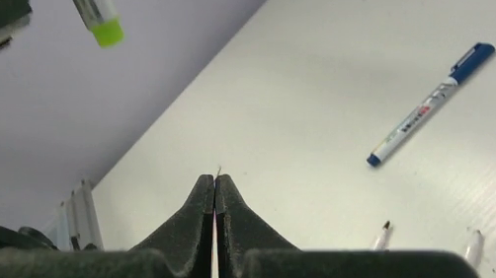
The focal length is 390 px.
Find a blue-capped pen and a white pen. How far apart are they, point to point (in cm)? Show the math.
Blue-capped pen: at (480, 51), depth ≈ 32.3 cm
White pen: at (473, 253), depth ≈ 24.2 cm
Difference in the image plane ≈ 15.9 cm
Depth difference = 32.3 − 24.2 = 8.1 cm
Total distance = √(difference in the image plane² + depth difference²) = √(15.9² + 8.1²) = 17.8 cm
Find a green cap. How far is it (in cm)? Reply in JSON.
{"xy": [109, 33], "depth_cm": 11.8}
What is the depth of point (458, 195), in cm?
27.3
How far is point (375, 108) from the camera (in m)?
0.374
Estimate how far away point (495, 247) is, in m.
0.240
